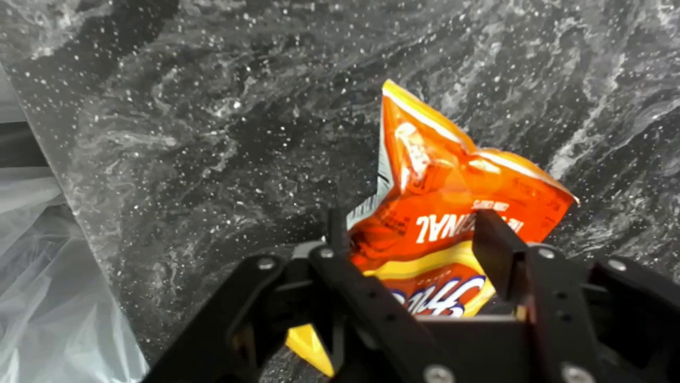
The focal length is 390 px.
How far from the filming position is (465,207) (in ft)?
0.547

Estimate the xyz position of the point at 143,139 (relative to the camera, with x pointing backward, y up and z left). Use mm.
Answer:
(-189, 26, 97)

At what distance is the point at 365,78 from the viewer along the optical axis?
0.616 ft

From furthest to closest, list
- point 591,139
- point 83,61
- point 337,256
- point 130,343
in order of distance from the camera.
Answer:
point 130,343 → point 591,139 → point 83,61 → point 337,256

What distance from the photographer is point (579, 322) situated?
0.282 feet

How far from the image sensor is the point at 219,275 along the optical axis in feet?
0.713

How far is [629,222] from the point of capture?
0.225 metres

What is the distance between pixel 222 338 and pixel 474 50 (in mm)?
168

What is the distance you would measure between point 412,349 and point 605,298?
7.4cm

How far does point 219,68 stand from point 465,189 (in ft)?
0.406

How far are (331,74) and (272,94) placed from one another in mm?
30

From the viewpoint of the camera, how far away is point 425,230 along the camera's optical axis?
0.551ft

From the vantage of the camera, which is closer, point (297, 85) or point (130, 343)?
point (297, 85)

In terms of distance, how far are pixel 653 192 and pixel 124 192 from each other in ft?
0.940

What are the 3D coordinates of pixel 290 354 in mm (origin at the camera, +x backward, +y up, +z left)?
(-239, -99, 32)

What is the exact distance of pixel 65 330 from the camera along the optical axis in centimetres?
48.8

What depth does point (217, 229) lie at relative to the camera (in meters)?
0.208

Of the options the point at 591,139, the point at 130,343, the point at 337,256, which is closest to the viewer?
the point at 337,256

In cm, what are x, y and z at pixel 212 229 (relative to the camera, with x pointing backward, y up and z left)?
(-20.8, -2.0, 7.0)

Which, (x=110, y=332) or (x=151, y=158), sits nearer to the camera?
(x=151, y=158)

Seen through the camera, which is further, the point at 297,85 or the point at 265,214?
the point at 265,214

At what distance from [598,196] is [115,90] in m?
0.256

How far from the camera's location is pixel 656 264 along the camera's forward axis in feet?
0.779
